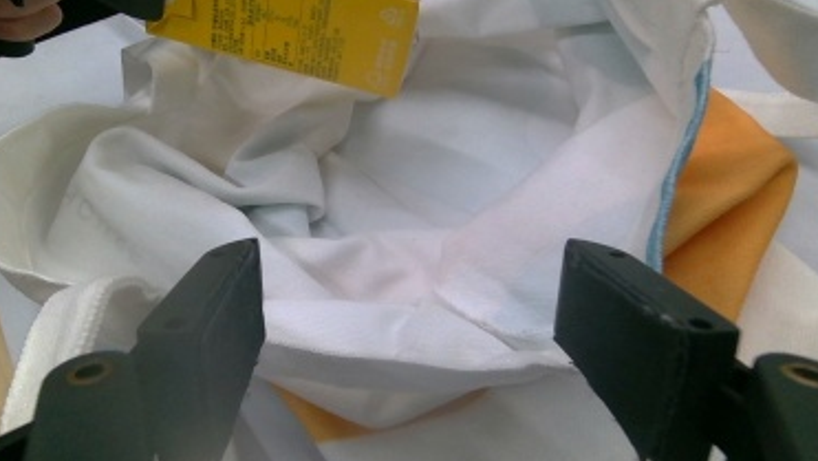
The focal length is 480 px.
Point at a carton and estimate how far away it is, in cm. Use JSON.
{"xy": [298, 20], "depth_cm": 18.4}
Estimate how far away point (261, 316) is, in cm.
10.4
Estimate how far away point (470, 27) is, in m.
0.266
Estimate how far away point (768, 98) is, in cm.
24.0
